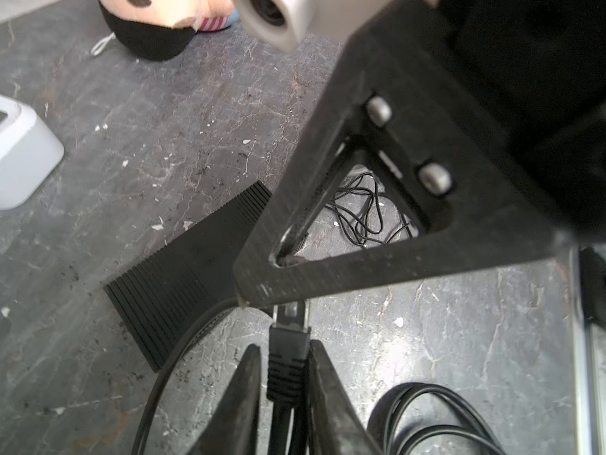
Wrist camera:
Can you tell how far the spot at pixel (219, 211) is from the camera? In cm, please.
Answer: That's 21 cm.
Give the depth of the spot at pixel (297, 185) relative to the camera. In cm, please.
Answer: I'd estimate 8 cm.
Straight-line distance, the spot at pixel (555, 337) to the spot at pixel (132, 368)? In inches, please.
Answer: approx 14 in
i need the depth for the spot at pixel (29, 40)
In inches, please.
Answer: I'd say 11 in.
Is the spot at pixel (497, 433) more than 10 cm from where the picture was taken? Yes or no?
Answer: Yes
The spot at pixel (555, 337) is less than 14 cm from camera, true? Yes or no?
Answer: No
